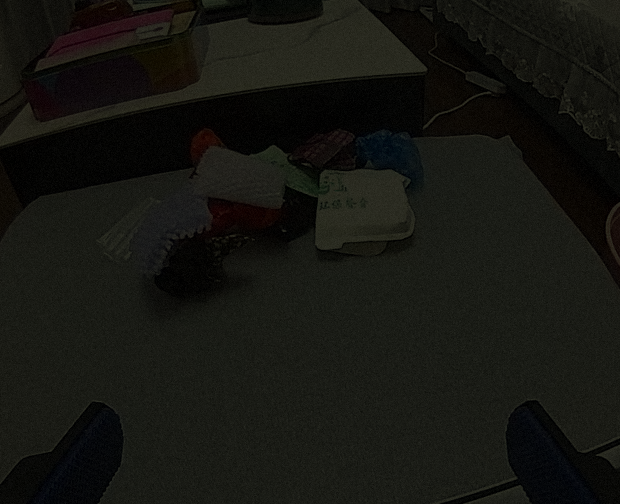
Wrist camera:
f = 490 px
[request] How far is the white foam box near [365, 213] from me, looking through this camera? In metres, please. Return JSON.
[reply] {"value_m": 0.473}
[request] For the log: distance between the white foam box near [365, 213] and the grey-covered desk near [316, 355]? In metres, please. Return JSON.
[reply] {"value_m": 0.153}
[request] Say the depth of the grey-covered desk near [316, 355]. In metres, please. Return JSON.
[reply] {"value_m": 0.395}
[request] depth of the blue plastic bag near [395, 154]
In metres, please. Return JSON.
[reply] {"value_m": 0.529}
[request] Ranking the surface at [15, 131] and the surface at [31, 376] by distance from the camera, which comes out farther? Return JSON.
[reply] {"value": "surface at [15, 131]"}
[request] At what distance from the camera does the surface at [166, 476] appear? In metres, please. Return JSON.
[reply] {"value_m": 0.320}
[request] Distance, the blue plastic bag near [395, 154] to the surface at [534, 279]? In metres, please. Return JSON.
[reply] {"value_m": 0.205}
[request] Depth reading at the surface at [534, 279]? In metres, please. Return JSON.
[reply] {"value_m": 0.432}
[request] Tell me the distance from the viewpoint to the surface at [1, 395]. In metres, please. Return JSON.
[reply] {"value_m": 0.376}
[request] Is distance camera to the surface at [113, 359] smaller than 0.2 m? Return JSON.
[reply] {"value": false}
